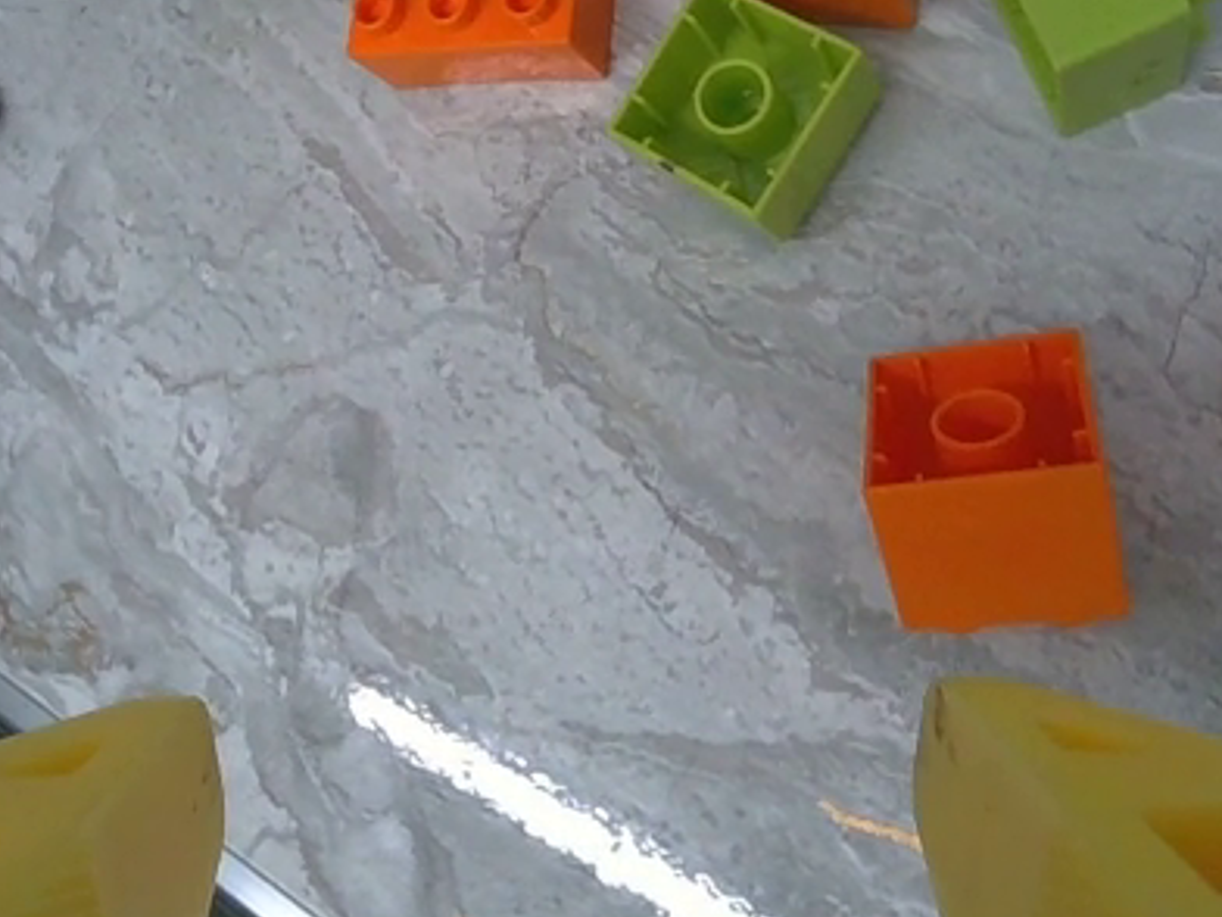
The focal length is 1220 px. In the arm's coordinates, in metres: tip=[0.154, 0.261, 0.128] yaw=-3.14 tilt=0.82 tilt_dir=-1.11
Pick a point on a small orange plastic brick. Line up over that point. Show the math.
Small orange plastic brick: pixel (989, 478)
Where the gripper would land: (868, 679)
Gap right in the image ≈ 0.025 m
Gap up in the image ≈ 0.027 m
Image right, in the arm's axes = (cos(yaw), sin(yaw)) = (cos(-3.14), sin(-3.14)) = (-1.000, -0.002)
Image up, in the arm's axes = (-sin(yaw), cos(yaw)) = (0.002, -1.000)
Move = gap right × image right + gap up × image up = 0.025 × (-1.000, -0.002) + 0.027 × (0.002, -1.000) = (-0.025, -0.027) m
New position = tip + move = (0.154, 0.261) + (-0.025, -0.027) = (0.129, 0.234) m
Distance to move = √((-0.025)² + (-0.027)²) = 0.037 m
Lined up before the move (within 0.02 m)? 0.037 ≥ 0.02, so no
